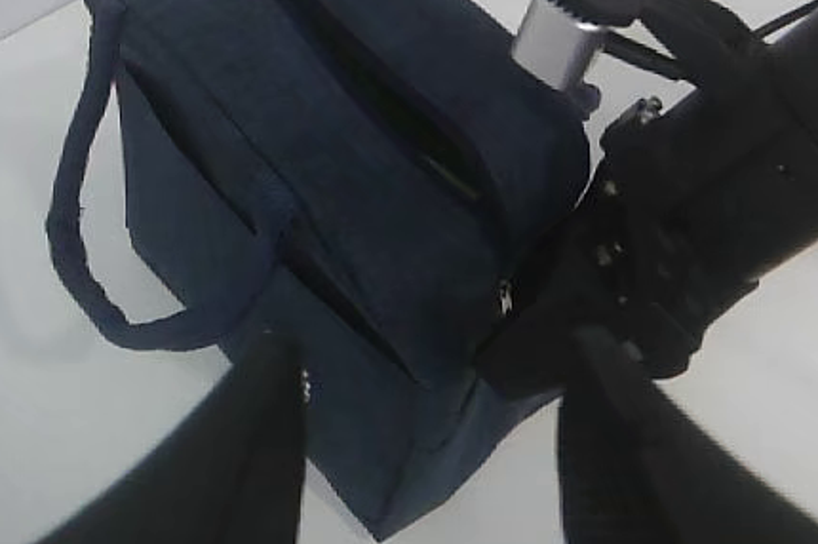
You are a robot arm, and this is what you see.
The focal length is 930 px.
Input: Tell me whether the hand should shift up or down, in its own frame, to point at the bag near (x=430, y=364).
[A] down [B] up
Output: [A]
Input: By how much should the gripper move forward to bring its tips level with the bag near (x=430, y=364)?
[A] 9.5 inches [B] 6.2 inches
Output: [B]
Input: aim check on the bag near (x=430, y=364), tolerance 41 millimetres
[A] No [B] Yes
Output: [A]
